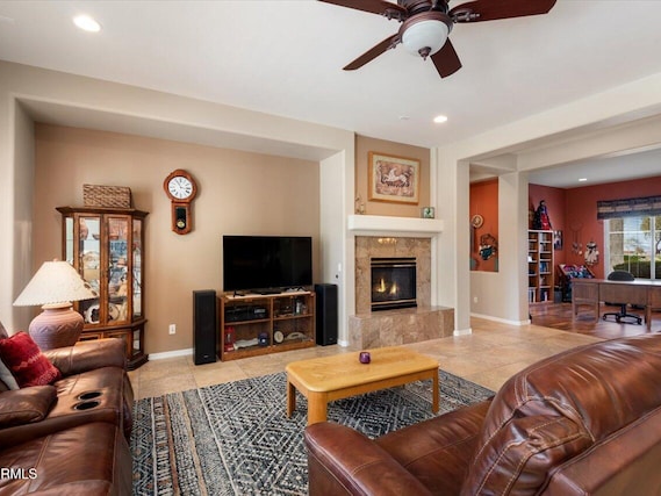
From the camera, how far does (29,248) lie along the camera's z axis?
10.7ft

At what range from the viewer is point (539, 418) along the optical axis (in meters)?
0.74

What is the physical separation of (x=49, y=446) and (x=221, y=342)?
2.61 m

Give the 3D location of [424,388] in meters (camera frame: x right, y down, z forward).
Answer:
(0.86, 1.28, 3.12)

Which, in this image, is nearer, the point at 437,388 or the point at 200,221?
the point at 437,388

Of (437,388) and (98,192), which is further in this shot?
(98,192)

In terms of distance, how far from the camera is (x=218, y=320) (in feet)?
13.4

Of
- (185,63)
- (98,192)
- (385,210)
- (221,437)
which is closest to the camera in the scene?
(221,437)

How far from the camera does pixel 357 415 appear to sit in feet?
8.59

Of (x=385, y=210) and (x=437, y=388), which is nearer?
(x=437, y=388)

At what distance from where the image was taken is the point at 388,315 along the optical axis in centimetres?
464

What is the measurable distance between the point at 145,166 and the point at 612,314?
8148 mm

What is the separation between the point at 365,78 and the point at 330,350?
3.15 m

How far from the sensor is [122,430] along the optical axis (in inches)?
69.3

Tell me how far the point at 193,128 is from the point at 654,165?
812cm

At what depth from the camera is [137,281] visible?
3695 mm

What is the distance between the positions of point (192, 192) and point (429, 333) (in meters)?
3.67

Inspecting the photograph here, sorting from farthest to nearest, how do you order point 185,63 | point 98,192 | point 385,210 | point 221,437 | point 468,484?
point 385,210, point 98,192, point 185,63, point 221,437, point 468,484

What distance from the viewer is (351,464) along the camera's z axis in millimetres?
1126

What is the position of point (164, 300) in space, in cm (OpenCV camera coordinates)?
(-196, 62, 400)

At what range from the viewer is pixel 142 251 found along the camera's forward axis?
3.76 meters

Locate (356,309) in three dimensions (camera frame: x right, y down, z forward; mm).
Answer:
(351, 852, 4723)

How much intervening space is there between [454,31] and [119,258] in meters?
3.70
